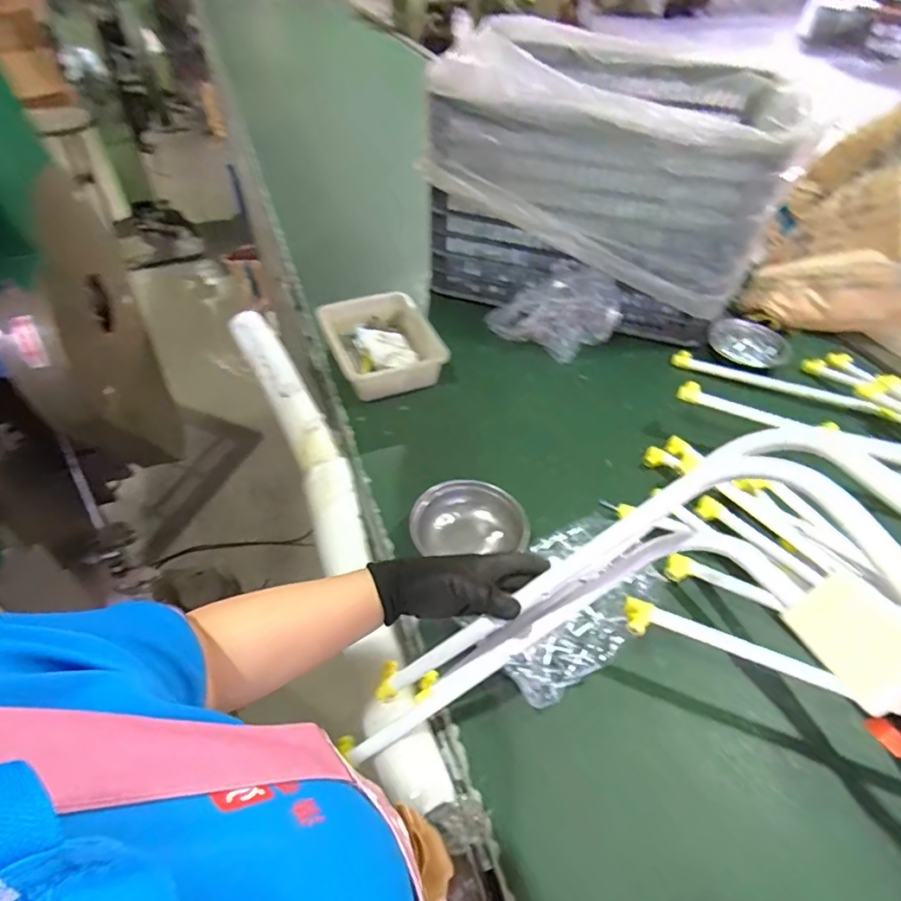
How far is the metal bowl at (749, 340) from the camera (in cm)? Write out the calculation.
Endpoints: (708, 333), (790, 356)
Physical span ~ 16.6 cm
Apparent span = sqrt((790 - 708)**2 + (356 - 333)**2) = 85 px
Focal length ~ 540 px
Depth = focal length * physical span / apparent span = 540 * 16.6 / 85 = 105.5 cm
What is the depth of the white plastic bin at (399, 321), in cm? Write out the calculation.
Endpoints: (333, 357), (436, 331)
Physical span ~ 19.3 cm
Apparent span = sqrt((436 - 333)**2 + (357 - 331)**2) = 106 px
Depth = focal length * physical span / apparent span = 540 * 19.3 / 106 = 98.3 cm
